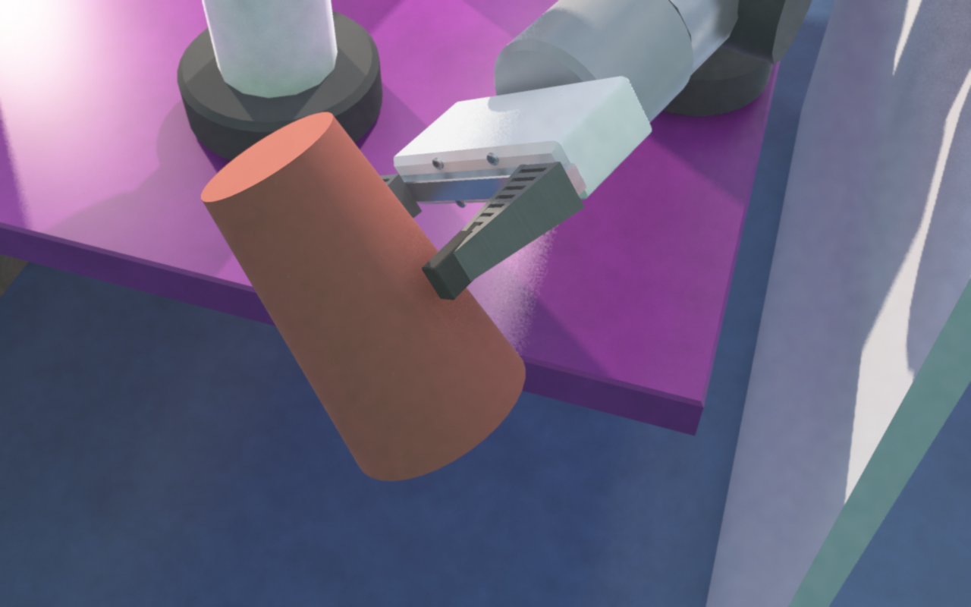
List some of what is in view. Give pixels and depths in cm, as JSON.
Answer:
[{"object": "cup", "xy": [362, 301], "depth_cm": 34.0}]

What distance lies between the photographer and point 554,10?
1.373 feet

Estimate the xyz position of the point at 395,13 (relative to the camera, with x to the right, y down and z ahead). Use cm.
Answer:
(-6.1, -19.6, 71.1)

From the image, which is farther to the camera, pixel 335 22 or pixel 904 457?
pixel 335 22

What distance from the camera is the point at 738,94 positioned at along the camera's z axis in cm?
63.5

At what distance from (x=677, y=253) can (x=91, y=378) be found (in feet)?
3.387

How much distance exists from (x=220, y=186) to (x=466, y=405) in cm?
10.9

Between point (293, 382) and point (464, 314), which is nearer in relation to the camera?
point (464, 314)

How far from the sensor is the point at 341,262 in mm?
335

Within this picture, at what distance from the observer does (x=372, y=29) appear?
2.297 feet

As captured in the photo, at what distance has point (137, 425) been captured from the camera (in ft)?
4.409

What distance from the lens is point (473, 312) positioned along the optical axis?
1.211 ft

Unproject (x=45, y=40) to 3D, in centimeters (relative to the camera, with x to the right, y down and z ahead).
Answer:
(-28.8, -17.2, 69.1)

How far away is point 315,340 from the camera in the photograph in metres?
0.347

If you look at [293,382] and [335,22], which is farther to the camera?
[293,382]

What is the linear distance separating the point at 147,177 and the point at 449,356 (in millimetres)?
327

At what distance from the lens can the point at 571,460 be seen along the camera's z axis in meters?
1.313

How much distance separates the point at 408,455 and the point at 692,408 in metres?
0.202
